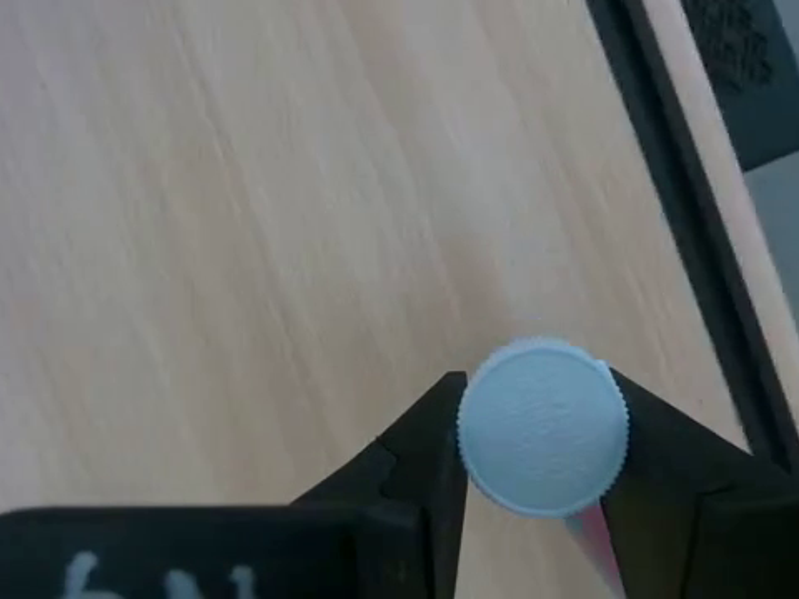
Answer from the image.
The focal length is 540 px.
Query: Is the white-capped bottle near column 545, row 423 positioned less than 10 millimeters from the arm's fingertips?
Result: no
